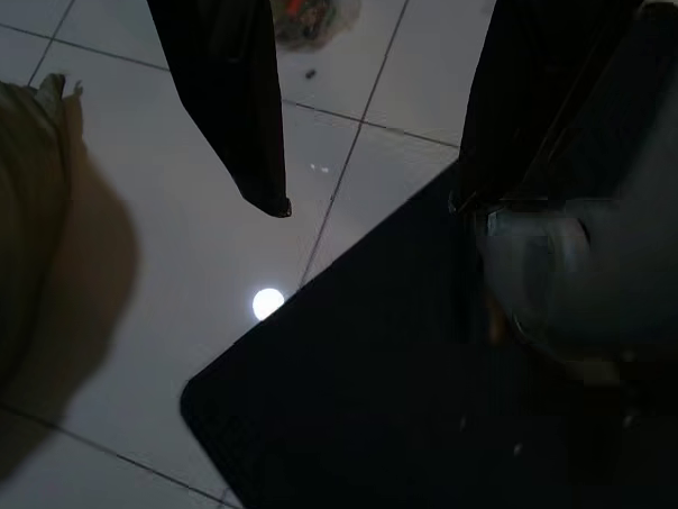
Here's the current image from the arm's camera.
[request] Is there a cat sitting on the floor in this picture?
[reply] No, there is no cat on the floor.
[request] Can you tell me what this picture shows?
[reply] It shows a dim view down past two dark gripper fingers to a black flat surface with a rounded corner, above a pale tiled floor with an olive-coloured fabric-like item at the left.
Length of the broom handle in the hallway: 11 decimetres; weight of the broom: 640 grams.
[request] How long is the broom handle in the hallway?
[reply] 11 decimetres
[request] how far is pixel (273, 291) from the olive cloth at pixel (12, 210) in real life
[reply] Looks like 251 millimetres.
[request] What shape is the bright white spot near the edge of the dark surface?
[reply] Round, like a circle
